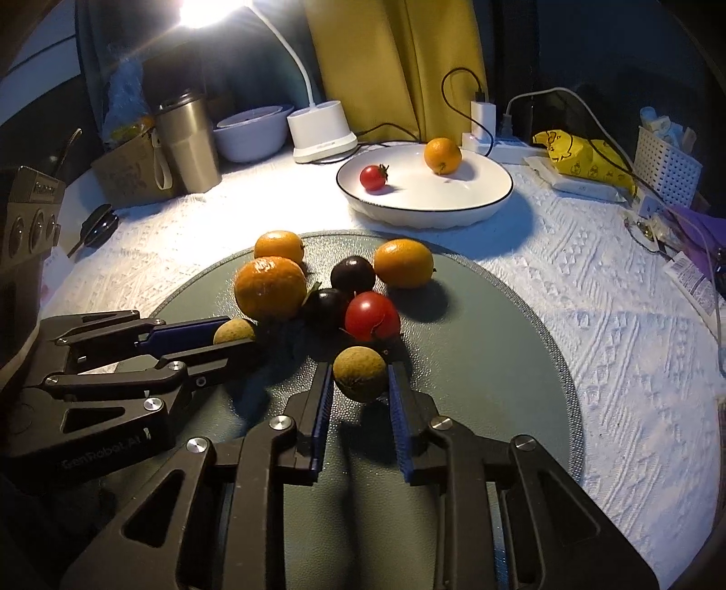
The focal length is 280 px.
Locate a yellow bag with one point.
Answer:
(586, 157)

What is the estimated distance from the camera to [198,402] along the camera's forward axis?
139mm

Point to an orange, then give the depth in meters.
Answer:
(443,155), 0.272 meters

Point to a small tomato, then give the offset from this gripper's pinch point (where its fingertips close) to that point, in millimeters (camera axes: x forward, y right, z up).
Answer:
(373,177), offset (137, 13, 158)

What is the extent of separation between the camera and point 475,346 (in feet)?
0.48

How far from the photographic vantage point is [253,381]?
0.15 metres

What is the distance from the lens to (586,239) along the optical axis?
0.654 ft

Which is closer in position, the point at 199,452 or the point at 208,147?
the point at 199,452

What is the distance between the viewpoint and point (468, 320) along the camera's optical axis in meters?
0.16

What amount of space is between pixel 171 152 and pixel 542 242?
1.573 feet

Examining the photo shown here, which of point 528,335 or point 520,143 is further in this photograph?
point 520,143

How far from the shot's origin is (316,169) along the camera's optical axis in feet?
1.19

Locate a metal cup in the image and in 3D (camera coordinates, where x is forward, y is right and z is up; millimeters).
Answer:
(186, 141), at (297, -247, 222)

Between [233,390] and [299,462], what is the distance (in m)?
0.10

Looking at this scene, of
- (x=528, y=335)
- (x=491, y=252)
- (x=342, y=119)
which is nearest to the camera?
(x=528, y=335)

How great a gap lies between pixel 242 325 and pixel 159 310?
125mm

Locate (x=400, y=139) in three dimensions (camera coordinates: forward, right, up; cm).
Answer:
(42.5, 7.0, 27.2)

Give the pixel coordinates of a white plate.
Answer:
[495, 191]

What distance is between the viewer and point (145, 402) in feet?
0.23

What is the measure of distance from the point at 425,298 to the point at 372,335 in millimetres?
57

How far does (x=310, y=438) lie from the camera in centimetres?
7.3

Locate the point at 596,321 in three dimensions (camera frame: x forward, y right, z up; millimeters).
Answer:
(142, 165, -17)
